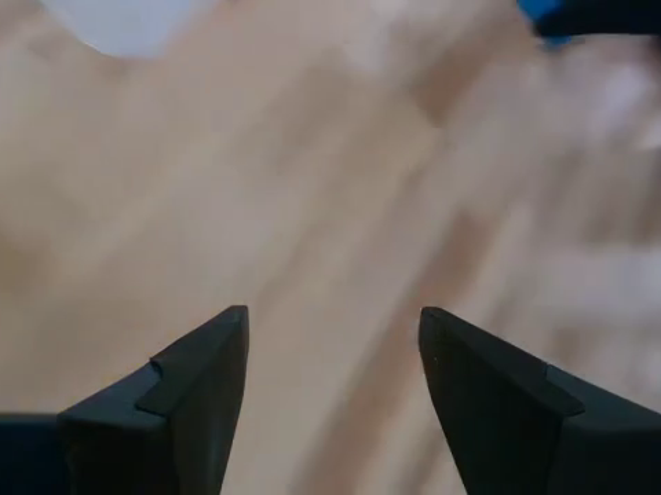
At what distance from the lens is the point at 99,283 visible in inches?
6.88

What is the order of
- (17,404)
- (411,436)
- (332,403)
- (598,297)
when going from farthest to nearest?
1. (598,297)
2. (411,436)
3. (332,403)
4. (17,404)

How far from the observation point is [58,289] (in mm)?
166

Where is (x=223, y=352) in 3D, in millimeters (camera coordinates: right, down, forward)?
(-19, 18, 77)

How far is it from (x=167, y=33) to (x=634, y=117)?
18.00 inches

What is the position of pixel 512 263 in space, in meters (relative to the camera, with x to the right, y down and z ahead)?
(0.130, 0.011, 0.328)

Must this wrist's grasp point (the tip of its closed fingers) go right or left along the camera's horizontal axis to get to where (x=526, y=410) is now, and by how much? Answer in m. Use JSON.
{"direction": "right", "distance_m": 0.027}

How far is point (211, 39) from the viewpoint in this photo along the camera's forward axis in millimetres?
213

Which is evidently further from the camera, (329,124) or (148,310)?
(329,124)

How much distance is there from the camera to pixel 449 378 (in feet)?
0.304

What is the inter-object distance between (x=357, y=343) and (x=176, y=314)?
10.0 cm

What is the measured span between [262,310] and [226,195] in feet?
0.188

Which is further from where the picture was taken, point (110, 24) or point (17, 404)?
point (110, 24)

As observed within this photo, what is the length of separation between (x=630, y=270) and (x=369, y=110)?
0.315m

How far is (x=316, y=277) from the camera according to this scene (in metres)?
0.233

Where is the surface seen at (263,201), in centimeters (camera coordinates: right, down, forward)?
(-3.3, -2.3, 22.0)

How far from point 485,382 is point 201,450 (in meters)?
0.049

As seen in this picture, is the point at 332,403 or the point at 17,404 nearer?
the point at 17,404

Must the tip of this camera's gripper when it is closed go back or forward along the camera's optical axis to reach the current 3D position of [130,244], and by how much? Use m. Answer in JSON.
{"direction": "forward", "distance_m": 0.073}

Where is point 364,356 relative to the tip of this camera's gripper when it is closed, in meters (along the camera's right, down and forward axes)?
(0.015, 0.040, 0.136)

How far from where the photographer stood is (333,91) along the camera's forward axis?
0.827 feet

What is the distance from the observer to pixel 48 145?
0.169 metres

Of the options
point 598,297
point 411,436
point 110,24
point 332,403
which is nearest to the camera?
point 110,24

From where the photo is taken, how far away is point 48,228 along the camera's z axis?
0.546ft

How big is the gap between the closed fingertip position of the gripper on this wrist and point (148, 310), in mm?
110

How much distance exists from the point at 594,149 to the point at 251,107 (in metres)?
0.331

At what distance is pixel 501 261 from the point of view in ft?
1.052
